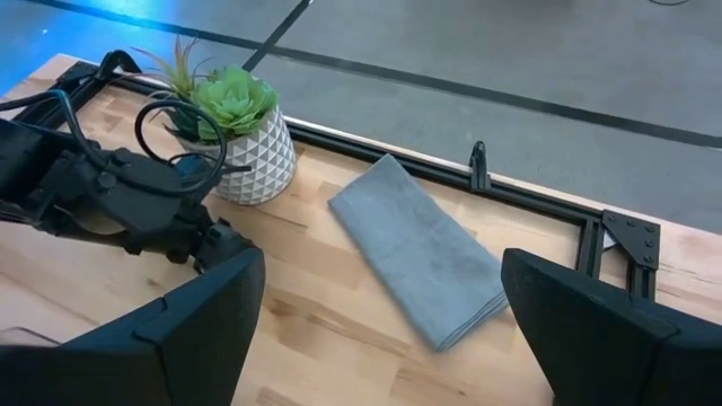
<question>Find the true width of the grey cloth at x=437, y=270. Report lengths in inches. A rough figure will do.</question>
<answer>It's about 5 in across.</answer>
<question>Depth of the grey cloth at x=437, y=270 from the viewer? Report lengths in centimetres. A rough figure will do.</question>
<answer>44 cm from the camera.</answer>
